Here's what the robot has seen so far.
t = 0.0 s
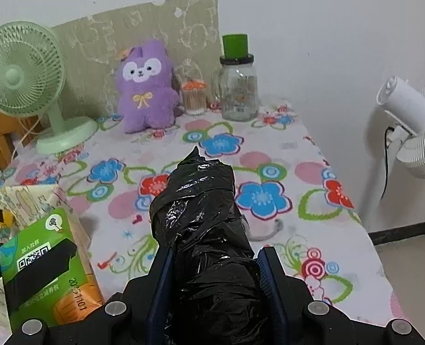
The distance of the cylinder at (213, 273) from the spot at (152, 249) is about 25 cm.
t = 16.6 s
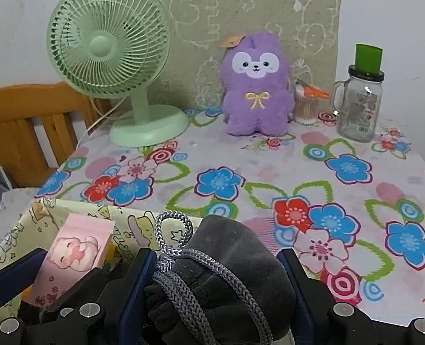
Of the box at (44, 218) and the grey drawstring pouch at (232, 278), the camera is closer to the grey drawstring pouch.
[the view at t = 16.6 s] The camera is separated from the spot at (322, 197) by 38 cm.
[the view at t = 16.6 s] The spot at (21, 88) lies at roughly 65 cm from the camera.
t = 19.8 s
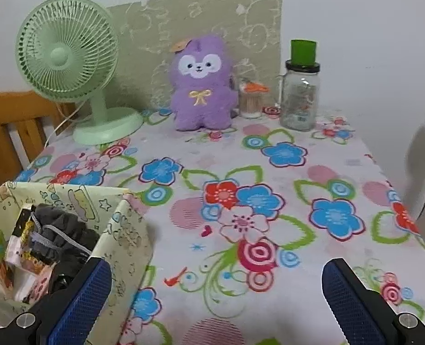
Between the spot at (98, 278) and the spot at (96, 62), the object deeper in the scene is the spot at (96, 62).
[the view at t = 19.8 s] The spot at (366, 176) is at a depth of 43 cm.
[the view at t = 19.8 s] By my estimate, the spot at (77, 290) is 8 cm from the camera.
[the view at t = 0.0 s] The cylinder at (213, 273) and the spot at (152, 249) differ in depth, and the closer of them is the cylinder at (213, 273).
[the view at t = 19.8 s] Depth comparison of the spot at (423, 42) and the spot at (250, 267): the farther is the spot at (423, 42).
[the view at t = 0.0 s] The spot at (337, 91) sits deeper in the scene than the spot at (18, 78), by 28 cm.
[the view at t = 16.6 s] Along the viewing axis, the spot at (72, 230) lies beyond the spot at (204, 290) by 9 cm.
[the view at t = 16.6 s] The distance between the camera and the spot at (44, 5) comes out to 54 cm.
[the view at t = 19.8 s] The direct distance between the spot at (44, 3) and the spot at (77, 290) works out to 52 cm.
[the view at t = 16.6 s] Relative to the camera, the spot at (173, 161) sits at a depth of 48 cm.
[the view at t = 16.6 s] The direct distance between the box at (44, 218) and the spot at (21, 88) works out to 62 cm.
